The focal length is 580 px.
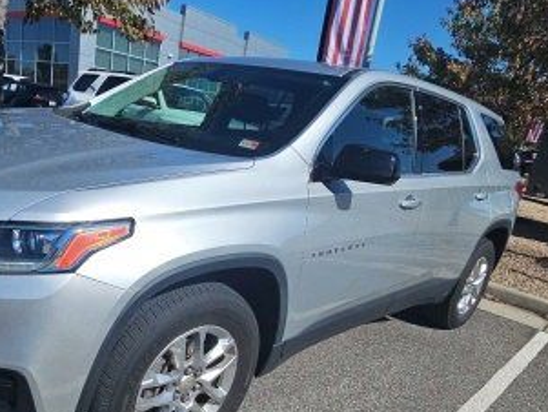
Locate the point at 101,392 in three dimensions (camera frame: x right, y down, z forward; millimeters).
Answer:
(-631, 680, 1997)

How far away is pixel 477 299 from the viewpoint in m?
5.32

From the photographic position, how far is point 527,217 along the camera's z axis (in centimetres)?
1365

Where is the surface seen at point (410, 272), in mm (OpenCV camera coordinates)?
(832, 431, 3808)

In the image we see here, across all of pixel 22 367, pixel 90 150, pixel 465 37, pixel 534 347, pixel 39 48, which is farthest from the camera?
pixel 39 48

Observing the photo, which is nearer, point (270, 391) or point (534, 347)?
point (270, 391)

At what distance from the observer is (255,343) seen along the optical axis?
8.49 ft

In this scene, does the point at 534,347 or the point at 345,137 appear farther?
the point at 534,347

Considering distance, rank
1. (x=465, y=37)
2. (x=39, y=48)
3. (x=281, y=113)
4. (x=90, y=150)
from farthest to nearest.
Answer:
(x=39, y=48), (x=465, y=37), (x=281, y=113), (x=90, y=150)

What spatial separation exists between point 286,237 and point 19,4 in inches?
1556

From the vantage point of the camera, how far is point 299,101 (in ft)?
10.0

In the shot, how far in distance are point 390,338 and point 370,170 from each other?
236 centimetres

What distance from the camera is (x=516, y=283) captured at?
687 centimetres

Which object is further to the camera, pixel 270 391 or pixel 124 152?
pixel 270 391

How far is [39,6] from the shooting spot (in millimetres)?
6615

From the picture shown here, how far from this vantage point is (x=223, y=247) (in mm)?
2267

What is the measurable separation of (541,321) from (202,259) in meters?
4.73

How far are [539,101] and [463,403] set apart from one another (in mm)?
5509

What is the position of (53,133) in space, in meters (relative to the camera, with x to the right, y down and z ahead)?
(-1.06, -0.34, 2.69)

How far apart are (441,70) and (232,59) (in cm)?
1346

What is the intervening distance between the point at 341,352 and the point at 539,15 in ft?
16.8

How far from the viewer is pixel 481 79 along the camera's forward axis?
34.6ft

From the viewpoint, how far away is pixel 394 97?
3.54 meters
